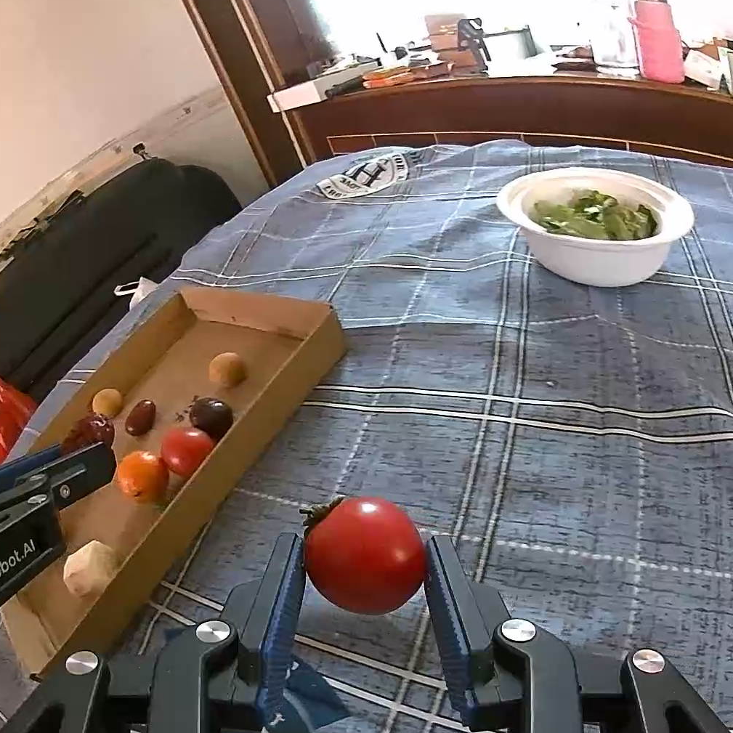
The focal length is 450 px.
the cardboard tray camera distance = 38.7cm.
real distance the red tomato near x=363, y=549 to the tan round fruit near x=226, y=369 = 23.5cm.
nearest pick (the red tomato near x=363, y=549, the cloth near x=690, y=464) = The red tomato.
